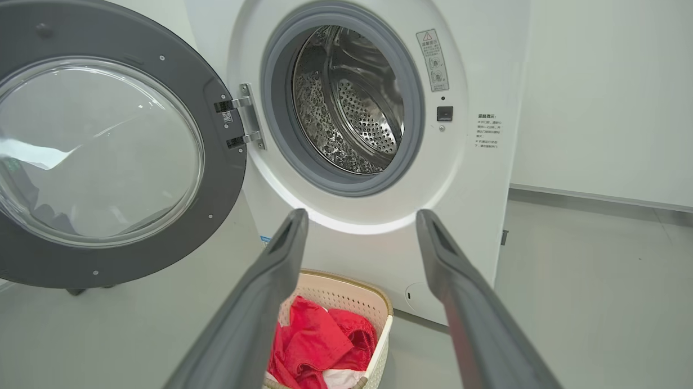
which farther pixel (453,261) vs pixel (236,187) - pixel (236,187)
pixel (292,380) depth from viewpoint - 464 millimeters
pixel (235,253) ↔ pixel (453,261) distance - 973 millimeters
